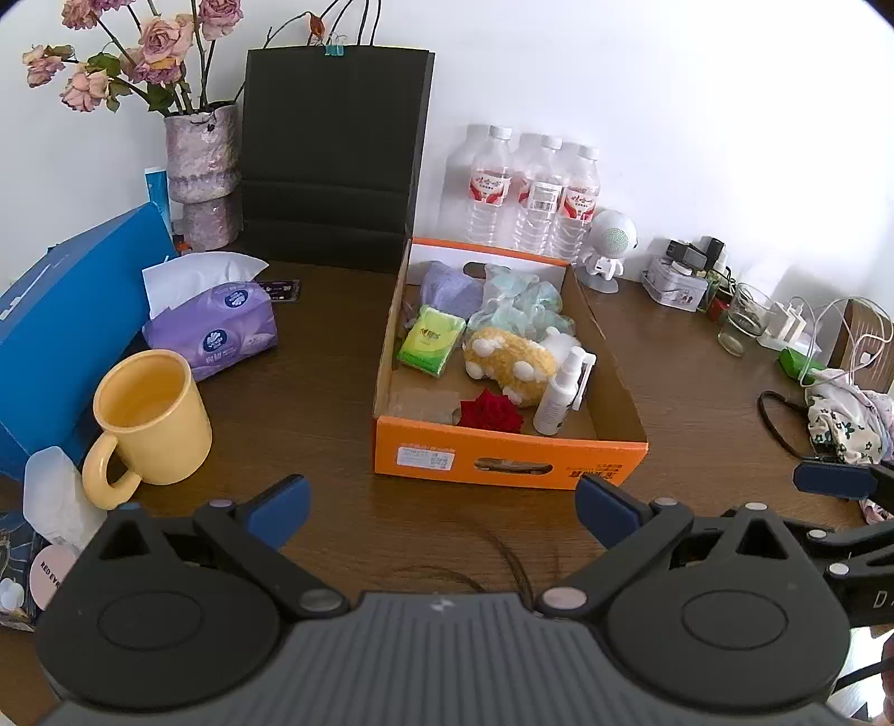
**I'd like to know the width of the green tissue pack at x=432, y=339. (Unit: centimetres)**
5.0 centimetres

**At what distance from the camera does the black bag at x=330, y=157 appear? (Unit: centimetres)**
49.2 centimetres

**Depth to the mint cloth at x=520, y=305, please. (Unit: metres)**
0.500 metres

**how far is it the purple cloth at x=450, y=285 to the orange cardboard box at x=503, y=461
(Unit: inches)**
10.2 inches

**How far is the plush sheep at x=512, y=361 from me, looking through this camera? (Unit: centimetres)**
40.9 centimetres

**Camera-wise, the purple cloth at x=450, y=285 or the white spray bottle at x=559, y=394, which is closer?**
the white spray bottle

